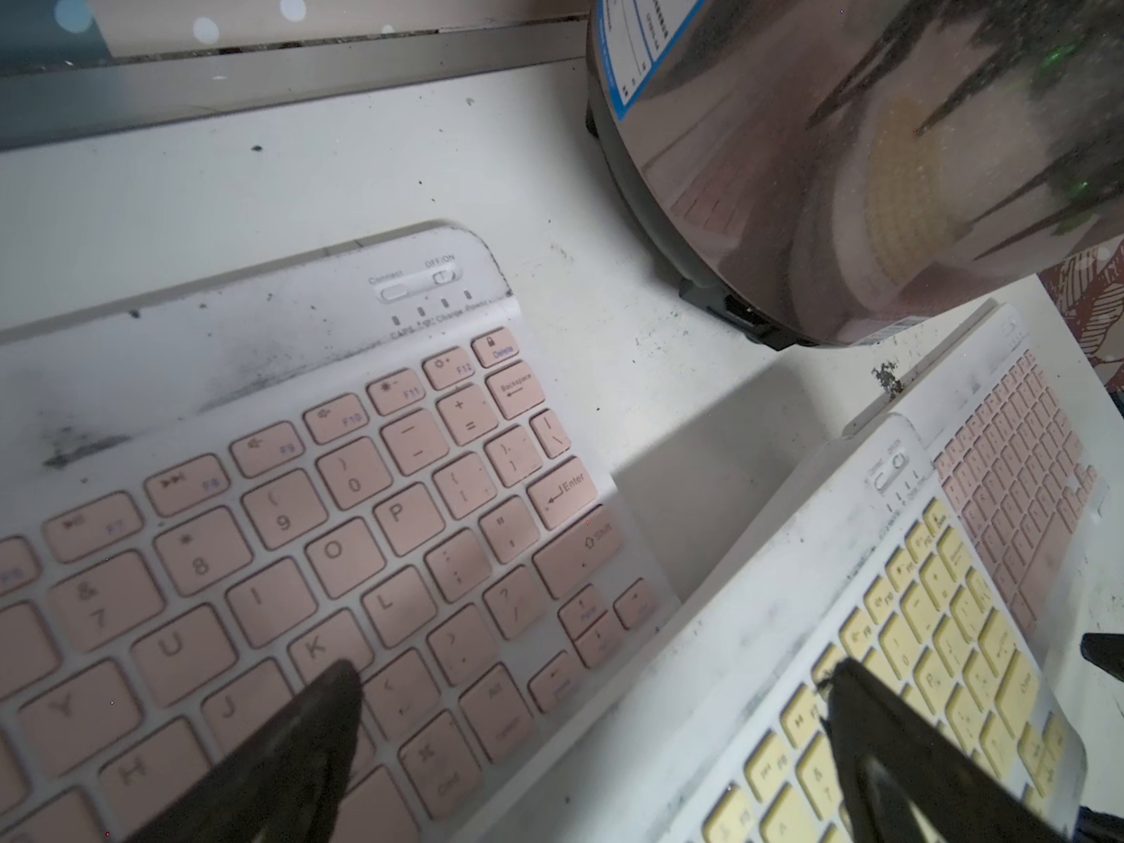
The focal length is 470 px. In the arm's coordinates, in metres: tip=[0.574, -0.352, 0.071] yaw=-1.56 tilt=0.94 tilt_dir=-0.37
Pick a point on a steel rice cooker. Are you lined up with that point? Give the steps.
Steel rice cooker: pixel (907, 146)
Where the gripper would land if lowered vertically: (522, 663)
Error right in the picture ≈ 0.062 m
Error up in the picture ≈ 0.113 m
Picture right, in the arm's axes = (cos(yaw), sin(yaw)) = (cos(-1.56), sin(-1.56)) = (0.011, -1.000)
Picture up, in the arm's axes = (-sin(yaw), cos(yaw)) = (1.000, 0.011)
Move = error right × picture right + error up × picture up = 0.062 × (0.011, -1.000) + 0.113 × (1.000, 0.011) = (0.114, -0.061) m
New position = tip + move = (0.574, -0.352) + (0.114, -0.061) = (0.688, -0.413) m
Distance to move = √(0.114² + (-0.061)²) = 0.129 m
Lined up (within 0.02 m)? 0.129 ≥ 0.02, so no
